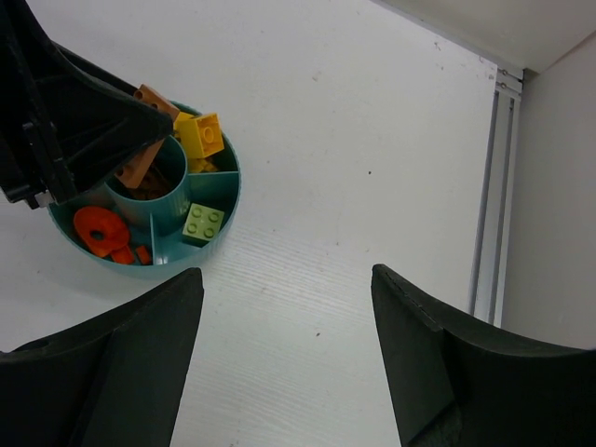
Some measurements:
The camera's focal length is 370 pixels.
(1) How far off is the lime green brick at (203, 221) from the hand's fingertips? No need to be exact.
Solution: around 0.21 m
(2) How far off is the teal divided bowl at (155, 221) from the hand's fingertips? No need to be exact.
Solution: around 0.19 m
